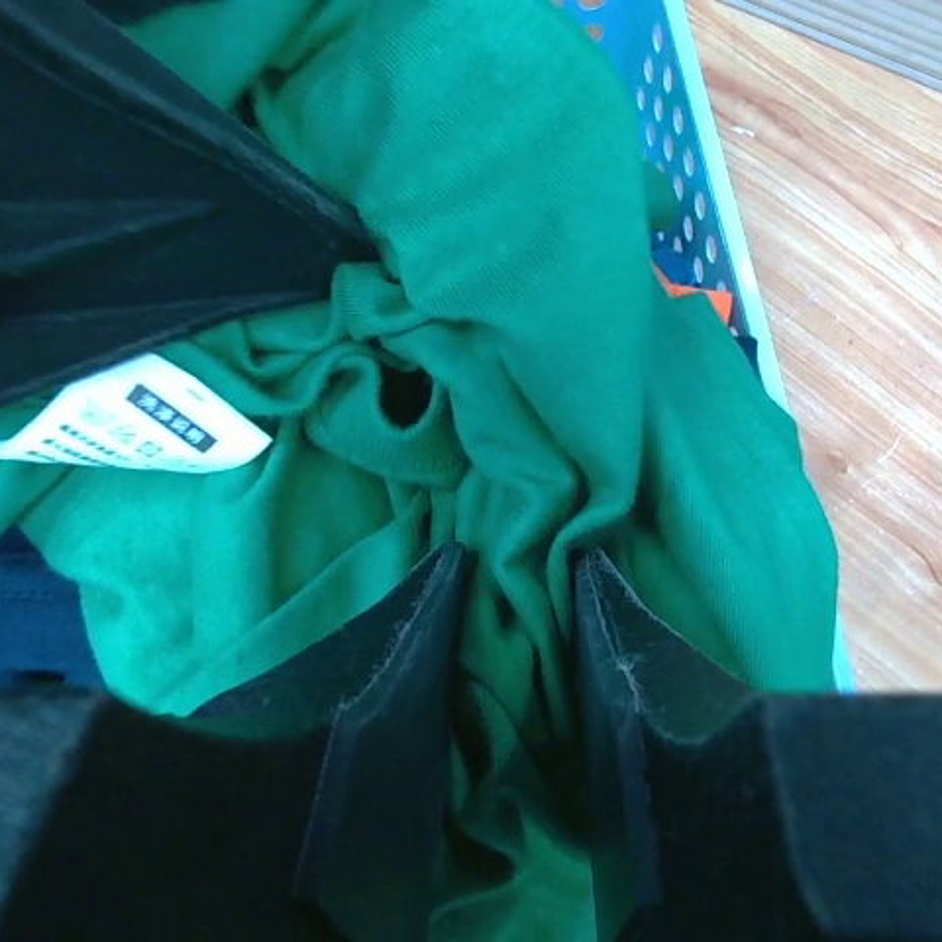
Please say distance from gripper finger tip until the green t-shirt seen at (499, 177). Around 7.1 cm, I'd say.
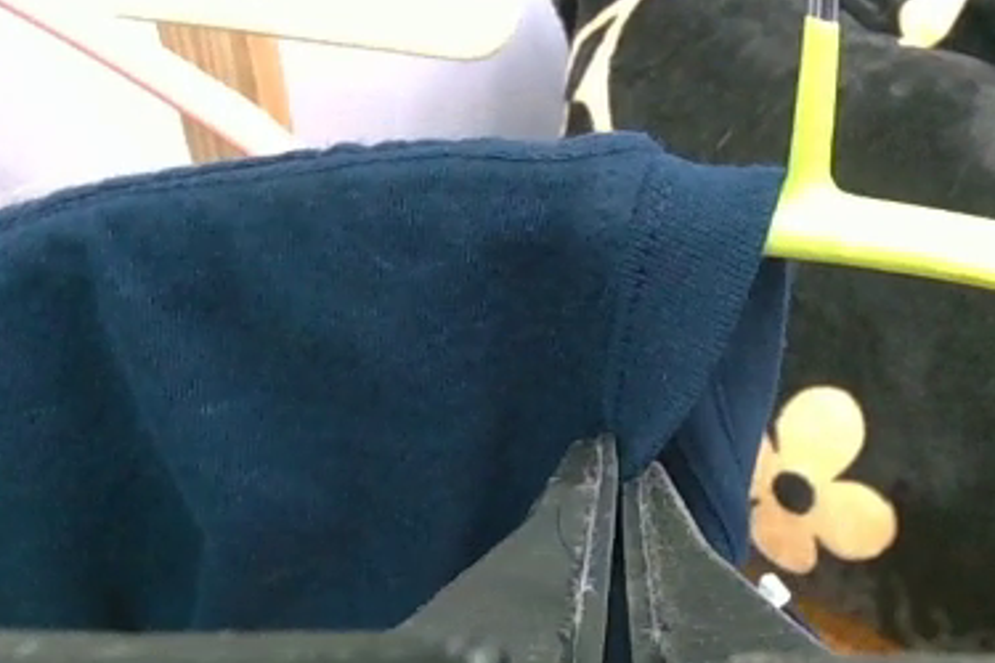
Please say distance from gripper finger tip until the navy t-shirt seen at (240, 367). Around 5.5 cm, I'd say.
